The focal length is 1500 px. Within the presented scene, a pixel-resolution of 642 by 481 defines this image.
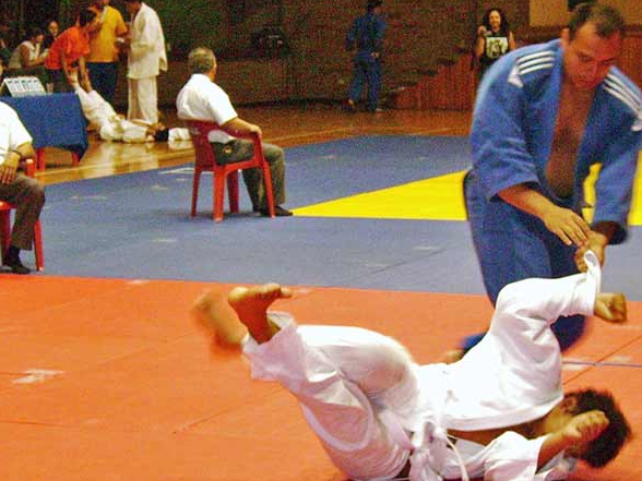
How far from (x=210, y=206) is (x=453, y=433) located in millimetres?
7597

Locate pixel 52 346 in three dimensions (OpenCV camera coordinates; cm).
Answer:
(-121, 48, 677)

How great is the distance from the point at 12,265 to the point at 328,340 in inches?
197

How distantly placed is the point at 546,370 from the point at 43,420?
1989 millimetres

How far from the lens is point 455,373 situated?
14.9 feet

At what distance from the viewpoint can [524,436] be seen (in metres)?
4.44

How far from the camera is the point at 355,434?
4.32 meters

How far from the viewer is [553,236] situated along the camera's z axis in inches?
192

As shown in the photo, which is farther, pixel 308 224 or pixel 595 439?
pixel 308 224

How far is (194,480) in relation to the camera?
4613mm

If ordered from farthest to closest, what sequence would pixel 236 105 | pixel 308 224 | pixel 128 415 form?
pixel 236 105
pixel 308 224
pixel 128 415

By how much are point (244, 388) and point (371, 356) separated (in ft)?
5.46

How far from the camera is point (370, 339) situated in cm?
432

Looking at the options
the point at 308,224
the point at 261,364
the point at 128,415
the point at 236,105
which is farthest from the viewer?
the point at 236,105

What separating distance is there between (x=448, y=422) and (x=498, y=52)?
1595 centimetres

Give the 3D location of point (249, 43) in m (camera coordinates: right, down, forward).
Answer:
(-1.19, -3.29, 24.99)

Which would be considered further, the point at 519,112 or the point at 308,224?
the point at 308,224

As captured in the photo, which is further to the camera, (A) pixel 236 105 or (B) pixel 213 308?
(A) pixel 236 105

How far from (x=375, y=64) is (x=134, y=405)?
1727cm

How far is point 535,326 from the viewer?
4.35 meters

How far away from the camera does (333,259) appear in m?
9.28

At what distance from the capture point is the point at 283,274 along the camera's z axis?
8.70 meters

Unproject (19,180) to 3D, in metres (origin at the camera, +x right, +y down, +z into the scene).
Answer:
(-1.80, -0.36, 8.92)
